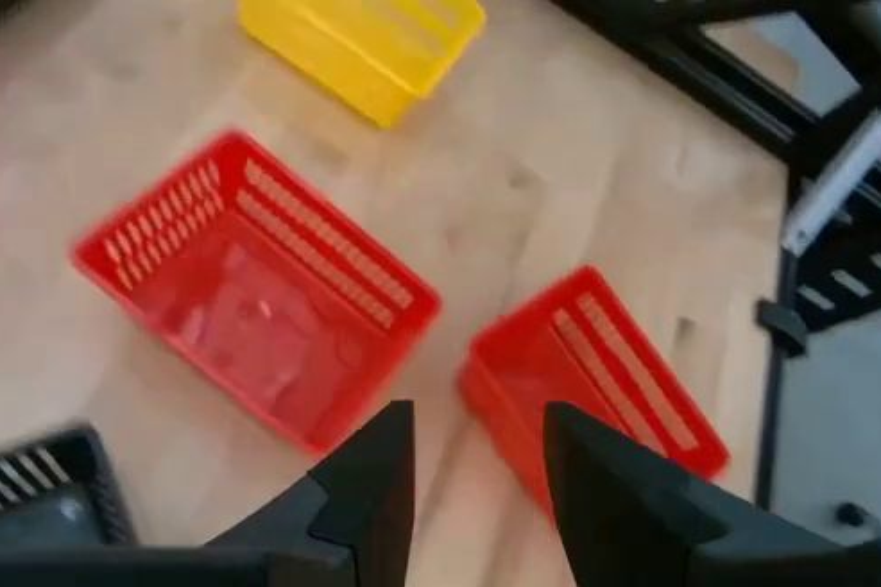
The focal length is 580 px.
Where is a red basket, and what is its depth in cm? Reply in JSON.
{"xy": [233, 260], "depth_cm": 34.2}
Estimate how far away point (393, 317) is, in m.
0.345
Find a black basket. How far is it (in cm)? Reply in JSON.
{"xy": [31, 500], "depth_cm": 26.2}
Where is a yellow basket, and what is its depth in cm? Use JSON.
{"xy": [376, 34], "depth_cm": 44.0}
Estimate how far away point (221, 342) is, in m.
0.323
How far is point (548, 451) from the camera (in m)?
0.099
